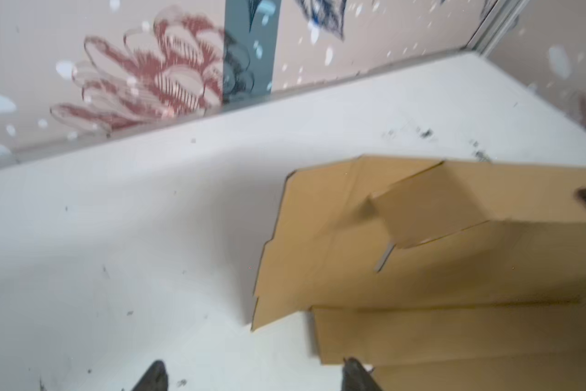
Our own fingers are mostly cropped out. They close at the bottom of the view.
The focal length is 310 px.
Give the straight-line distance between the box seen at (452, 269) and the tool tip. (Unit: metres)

0.246 m

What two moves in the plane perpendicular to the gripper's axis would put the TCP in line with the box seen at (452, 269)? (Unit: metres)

0.175 m right / 0.087 m down

